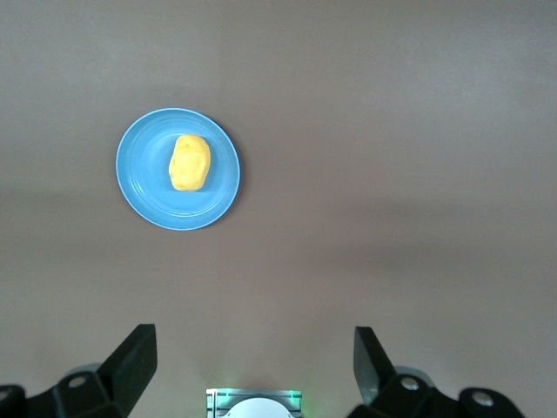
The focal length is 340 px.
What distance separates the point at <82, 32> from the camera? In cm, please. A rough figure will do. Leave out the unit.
51
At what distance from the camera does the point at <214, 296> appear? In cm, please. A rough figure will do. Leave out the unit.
62
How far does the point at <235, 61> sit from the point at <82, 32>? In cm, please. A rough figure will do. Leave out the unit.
23
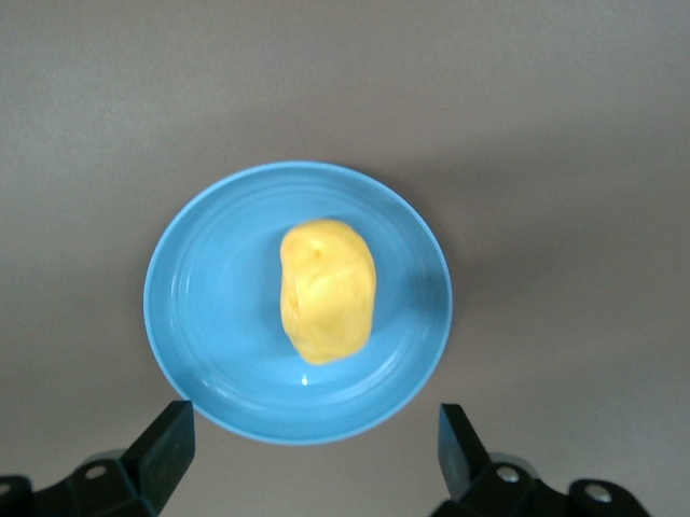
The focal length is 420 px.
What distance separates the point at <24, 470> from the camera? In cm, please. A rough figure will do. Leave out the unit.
31
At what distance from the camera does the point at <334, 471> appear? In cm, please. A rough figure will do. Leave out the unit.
33
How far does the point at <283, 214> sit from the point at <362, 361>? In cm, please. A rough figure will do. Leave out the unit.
12
